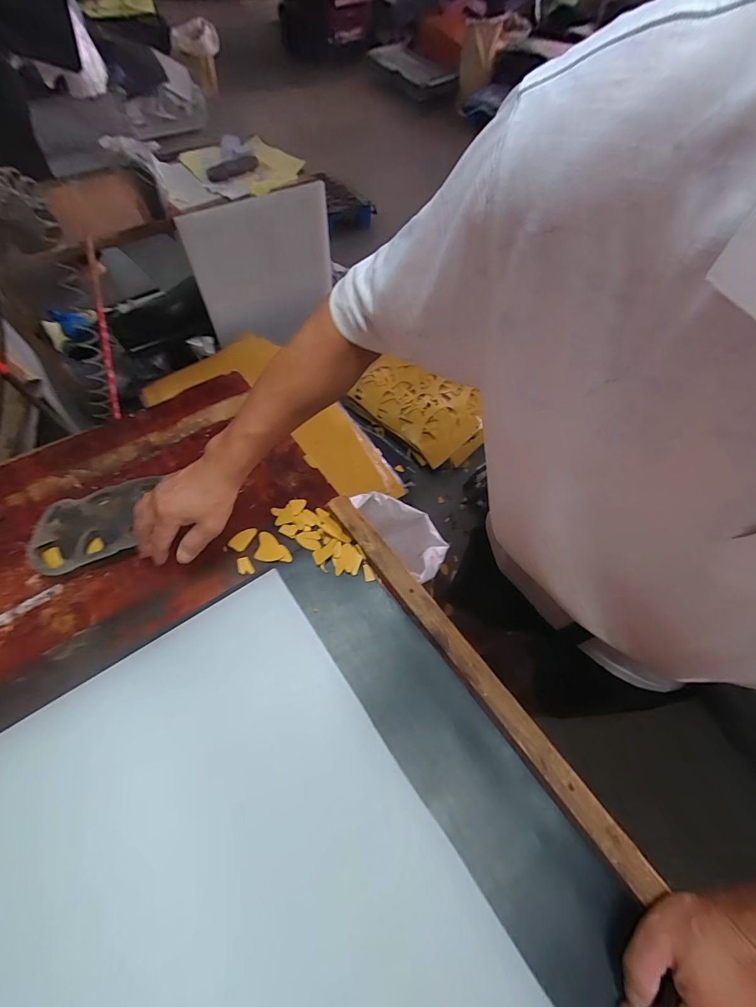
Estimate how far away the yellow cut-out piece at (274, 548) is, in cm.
53.9
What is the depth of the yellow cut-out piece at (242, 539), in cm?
54.2
